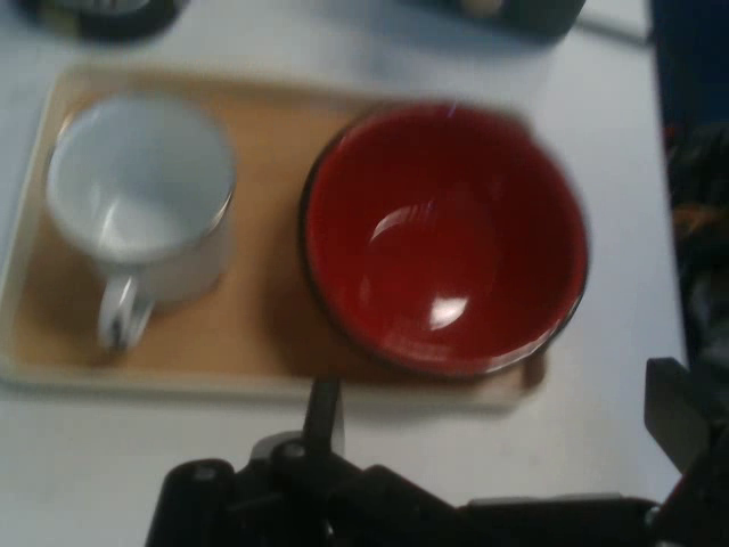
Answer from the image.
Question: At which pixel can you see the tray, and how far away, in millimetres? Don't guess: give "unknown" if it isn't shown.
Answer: (x=268, y=331), 386 millimeters

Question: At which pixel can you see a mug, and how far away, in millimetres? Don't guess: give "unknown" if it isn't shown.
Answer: (x=142, y=199), 354 millimeters

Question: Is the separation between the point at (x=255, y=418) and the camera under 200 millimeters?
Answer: Nope

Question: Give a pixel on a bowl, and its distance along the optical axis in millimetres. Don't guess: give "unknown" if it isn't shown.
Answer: (x=444, y=234), 414 millimeters

